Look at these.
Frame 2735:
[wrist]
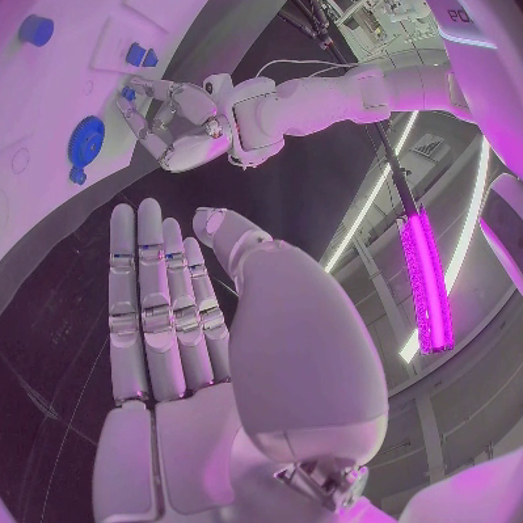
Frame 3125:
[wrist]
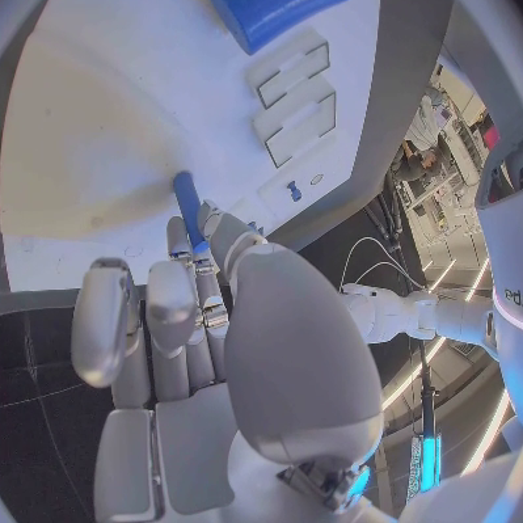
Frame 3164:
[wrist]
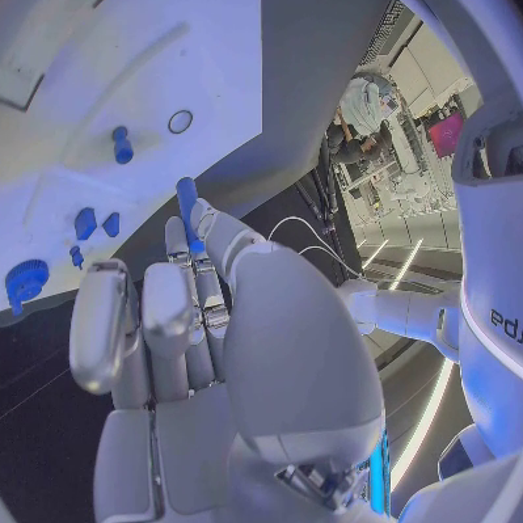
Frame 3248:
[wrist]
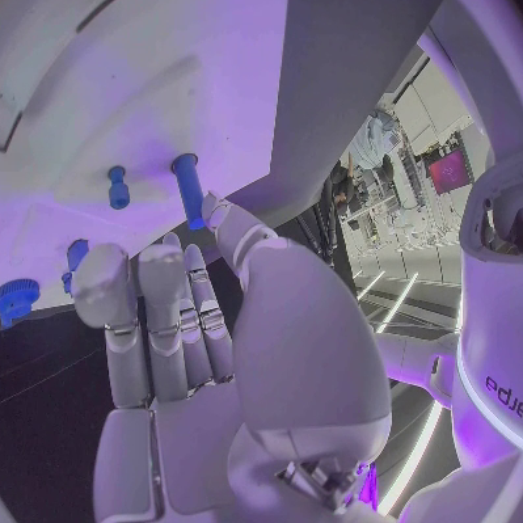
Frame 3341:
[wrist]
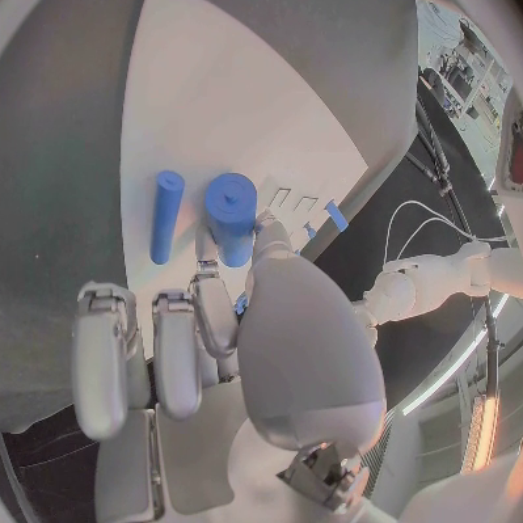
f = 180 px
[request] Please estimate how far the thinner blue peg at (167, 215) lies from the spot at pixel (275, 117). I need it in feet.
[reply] 0.3 feet
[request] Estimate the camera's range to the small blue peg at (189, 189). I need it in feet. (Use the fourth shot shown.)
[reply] 0.4 feet
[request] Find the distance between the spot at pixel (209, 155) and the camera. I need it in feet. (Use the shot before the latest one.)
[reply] 0.4 feet
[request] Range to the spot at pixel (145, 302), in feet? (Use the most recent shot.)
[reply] 0.5 feet
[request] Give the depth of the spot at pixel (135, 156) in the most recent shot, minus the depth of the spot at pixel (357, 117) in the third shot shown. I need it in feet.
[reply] -4.5 feet
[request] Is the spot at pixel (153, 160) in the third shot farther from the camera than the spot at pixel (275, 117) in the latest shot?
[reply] yes
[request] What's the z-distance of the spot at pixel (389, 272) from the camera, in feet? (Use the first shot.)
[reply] 6.6 feet
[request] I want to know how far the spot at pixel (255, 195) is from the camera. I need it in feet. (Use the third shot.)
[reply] 1.6 feet
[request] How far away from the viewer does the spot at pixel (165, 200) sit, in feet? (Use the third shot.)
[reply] 0.7 feet
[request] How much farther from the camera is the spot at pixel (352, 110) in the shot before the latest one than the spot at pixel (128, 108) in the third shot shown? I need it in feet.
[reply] 0.3 feet
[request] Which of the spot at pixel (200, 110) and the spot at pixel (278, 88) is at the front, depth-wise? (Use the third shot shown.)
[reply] the spot at pixel (200, 110)
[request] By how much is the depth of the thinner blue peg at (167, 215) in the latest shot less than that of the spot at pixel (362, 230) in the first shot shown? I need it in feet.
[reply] 8.7 feet
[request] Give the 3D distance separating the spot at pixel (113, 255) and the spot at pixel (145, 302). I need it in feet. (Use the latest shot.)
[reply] 0.2 feet
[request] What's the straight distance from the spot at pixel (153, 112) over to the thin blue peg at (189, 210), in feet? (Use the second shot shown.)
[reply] 0.2 feet
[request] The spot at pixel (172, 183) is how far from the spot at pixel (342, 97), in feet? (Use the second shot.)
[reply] 0.6 feet
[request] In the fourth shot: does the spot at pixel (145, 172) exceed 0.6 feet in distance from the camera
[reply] no
